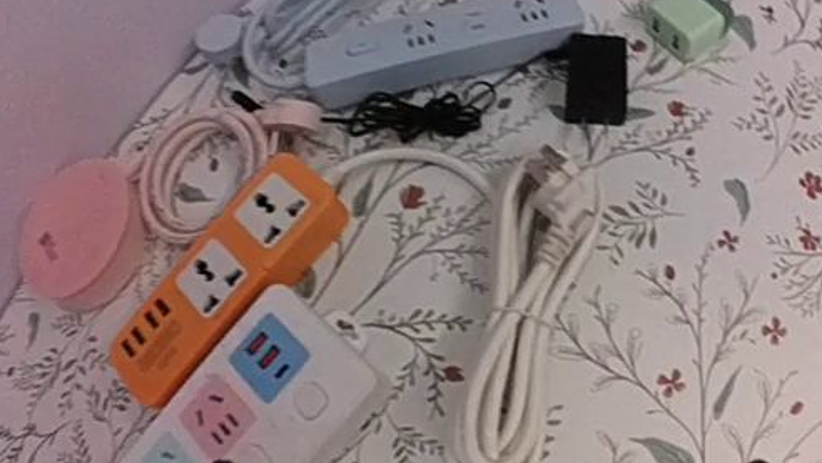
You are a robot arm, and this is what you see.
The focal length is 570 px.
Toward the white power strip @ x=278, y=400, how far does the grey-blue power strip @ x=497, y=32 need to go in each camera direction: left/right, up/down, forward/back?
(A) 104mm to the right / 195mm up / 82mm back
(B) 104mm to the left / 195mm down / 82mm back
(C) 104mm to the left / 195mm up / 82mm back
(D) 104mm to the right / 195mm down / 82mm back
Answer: B
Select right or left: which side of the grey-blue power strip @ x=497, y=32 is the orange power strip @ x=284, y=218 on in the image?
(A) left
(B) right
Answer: A
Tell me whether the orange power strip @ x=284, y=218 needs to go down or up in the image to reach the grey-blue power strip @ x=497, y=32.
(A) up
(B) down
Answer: A
